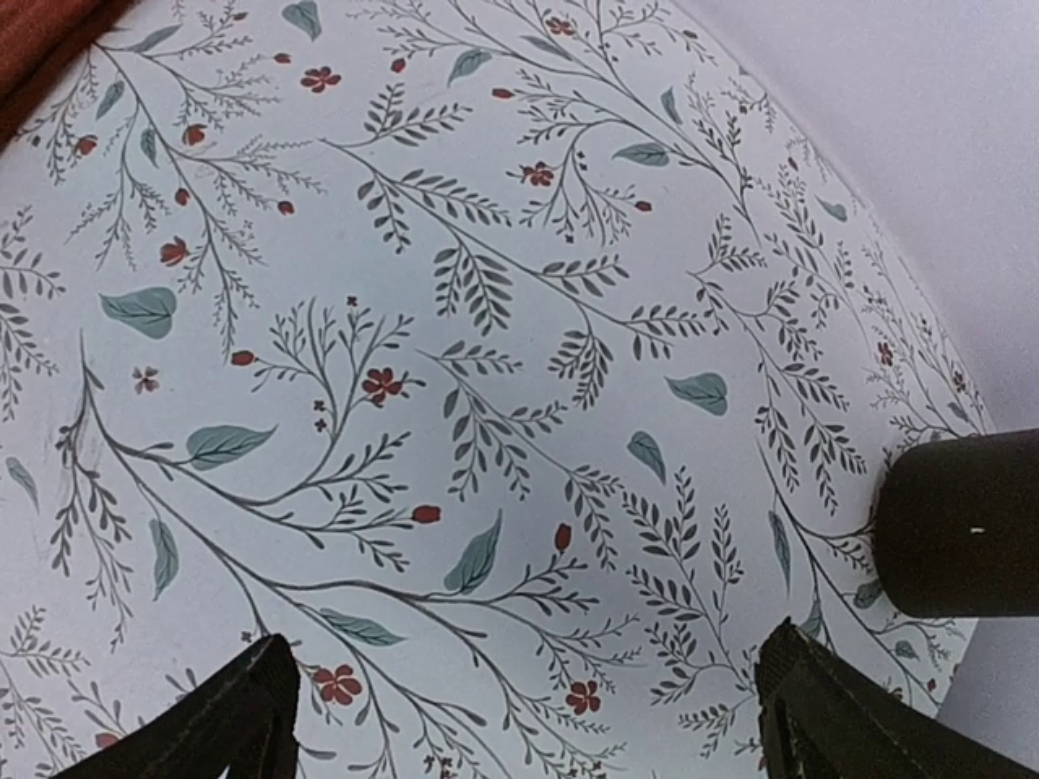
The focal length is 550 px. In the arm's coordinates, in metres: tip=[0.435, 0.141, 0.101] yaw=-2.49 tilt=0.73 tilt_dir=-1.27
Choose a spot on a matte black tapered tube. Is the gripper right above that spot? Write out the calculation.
Matte black tapered tube: pixel (958, 507)
Spot straight below the gripper: (448, 600)
Gap right in the image: about 0.217 m
Gap up in the image: about 0.017 m
Image right, in the arm's axes = (cos(yaw), sin(yaw)) = (cos(-2.49), sin(-2.49)) = (-0.795, -0.606)
Image up, in the arm's axes = (-sin(yaw), cos(yaw)) = (0.606, -0.795)
Move = gap right * image right + gap up * image up = 0.217 * (-0.795, -0.606) + 0.017 * (0.606, -0.795) = (-0.162, -0.145) m
New position = tip + move = (0.435, 0.141) + (-0.162, -0.145) = (0.273, -0.004) m
Length of the move = sqrt((-0.162)^2 + (-0.145)^2) = 0.217 m
Lined up (within 0.02 m)? 0.217 >= 0.02, so no
